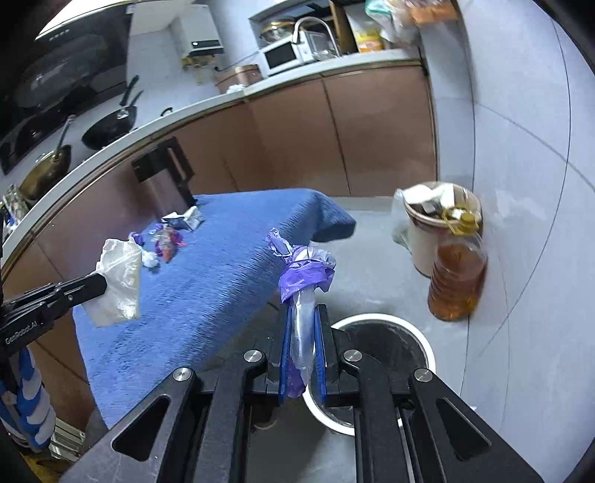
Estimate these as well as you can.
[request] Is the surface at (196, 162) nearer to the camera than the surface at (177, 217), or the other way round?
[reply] surface at (177, 217)
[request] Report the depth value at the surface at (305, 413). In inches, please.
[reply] 20.9
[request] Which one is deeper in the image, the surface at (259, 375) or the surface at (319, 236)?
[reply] surface at (319, 236)
